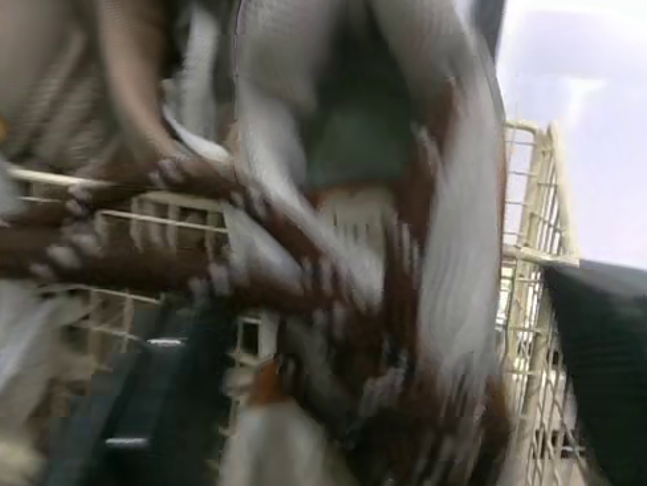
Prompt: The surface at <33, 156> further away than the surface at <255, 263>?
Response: Yes.

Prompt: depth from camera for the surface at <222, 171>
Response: Its depth is about 98 mm.

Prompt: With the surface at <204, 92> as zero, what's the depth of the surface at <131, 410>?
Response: Just about -88 mm.

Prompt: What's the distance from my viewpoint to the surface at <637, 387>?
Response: It's roughly 68 mm from the lens.

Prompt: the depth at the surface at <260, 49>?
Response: The camera is 98 mm from the surface at <260, 49>.

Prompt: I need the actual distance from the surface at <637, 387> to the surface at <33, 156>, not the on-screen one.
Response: It comes to 172 mm.

